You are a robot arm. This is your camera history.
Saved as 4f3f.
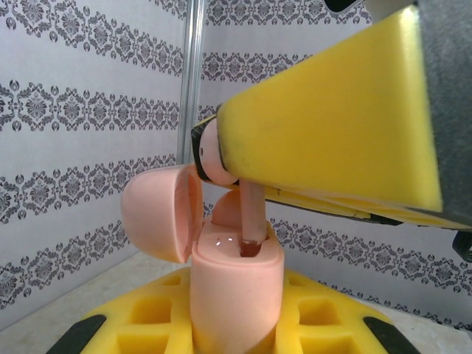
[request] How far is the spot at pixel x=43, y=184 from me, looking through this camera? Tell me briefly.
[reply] 46.4 cm.
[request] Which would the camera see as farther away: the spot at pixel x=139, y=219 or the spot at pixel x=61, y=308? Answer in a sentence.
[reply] I'd go with the spot at pixel x=61, y=308.
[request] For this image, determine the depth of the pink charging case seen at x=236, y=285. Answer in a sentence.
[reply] It's roughly 5.6 cm from the lens.
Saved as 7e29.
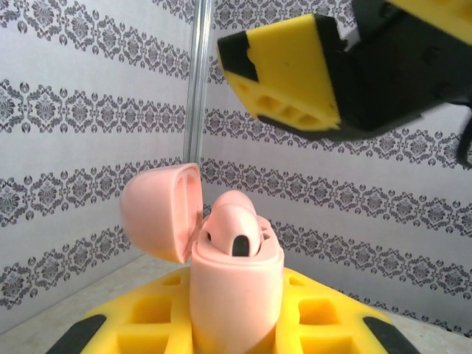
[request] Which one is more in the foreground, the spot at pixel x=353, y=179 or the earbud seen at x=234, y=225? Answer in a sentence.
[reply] I'd say the earbud seen at x=234, y=225.
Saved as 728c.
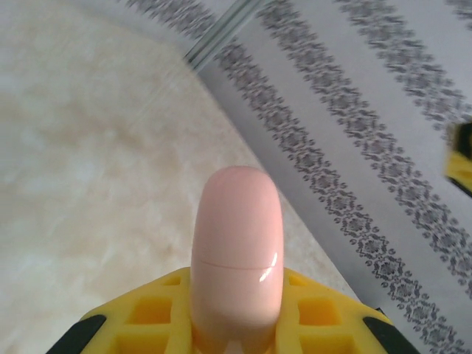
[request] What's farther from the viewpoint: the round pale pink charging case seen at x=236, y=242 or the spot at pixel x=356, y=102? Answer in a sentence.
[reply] I'd go with the spot at pixel x=356, y=102.
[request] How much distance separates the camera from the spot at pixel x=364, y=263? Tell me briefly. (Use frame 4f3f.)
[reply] About 67.8 cm.
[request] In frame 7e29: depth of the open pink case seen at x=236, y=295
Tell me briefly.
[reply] Somewhere near 5.5 cm.
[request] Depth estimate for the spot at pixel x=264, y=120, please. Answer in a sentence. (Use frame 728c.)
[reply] It's 67.7 cm away.
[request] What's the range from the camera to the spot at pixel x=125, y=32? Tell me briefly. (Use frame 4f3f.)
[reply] 56.1 cm from the camera.
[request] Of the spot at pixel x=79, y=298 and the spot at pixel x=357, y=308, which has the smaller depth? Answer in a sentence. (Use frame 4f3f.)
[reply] It looks like the spot at pixel x=357, y=308 is nearer.
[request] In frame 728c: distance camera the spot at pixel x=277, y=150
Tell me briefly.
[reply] About 67.9 cm.
